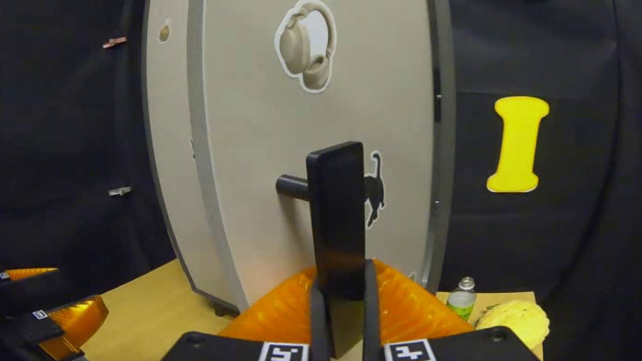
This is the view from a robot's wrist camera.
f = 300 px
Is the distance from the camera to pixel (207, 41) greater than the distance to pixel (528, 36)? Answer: no
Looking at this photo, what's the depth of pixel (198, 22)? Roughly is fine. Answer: 87 mm
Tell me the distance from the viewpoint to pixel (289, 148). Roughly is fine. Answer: 130 mm
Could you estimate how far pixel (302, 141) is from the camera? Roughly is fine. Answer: 135 mm
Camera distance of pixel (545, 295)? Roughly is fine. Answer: 635 mm
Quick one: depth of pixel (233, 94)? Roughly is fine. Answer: 102 mm
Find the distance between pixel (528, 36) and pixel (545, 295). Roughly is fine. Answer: 814 mm
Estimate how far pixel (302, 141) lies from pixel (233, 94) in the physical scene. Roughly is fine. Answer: 44 mm
